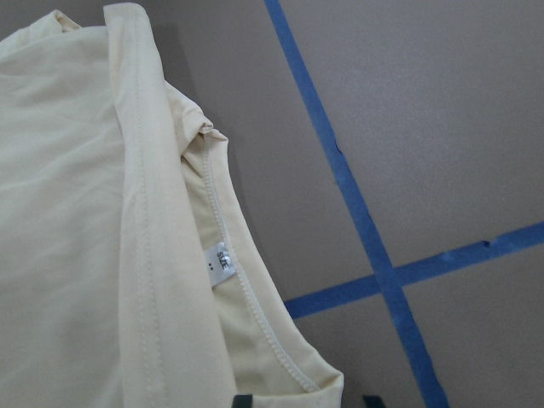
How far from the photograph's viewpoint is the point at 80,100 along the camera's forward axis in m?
0.28

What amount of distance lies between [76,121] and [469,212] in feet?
0.85

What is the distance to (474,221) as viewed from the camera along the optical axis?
19.9 centimetres

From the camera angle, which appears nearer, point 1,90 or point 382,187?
point 382,187

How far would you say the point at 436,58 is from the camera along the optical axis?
245 mm

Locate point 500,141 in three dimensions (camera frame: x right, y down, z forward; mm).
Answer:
(125, -34, 215)

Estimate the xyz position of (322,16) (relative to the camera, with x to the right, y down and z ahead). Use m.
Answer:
(0.036, -0.132, 0.278)

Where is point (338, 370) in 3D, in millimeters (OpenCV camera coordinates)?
(31, 77, 184)

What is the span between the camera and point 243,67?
27.3 cm

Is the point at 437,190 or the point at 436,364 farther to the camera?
the point at 437,190

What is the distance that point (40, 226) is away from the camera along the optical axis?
24.3 cm

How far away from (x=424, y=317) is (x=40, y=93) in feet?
0.97

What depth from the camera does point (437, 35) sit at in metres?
0.25

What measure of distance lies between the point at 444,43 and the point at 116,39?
0.22m

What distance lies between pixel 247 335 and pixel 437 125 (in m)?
0.16

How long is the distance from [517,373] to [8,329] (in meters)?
0.26

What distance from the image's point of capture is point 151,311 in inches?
7.69

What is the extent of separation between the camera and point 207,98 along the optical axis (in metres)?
0.27

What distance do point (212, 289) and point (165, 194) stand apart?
59mm

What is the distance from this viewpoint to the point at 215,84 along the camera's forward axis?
0.27 meters

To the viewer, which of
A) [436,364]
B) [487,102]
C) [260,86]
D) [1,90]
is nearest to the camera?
[436,364]

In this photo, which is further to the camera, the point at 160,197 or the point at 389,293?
the point at 160,197

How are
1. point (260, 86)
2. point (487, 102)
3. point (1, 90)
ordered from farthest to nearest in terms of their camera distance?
1. point (1, 90)
2. point (260, 86)
3. point (487, 102)
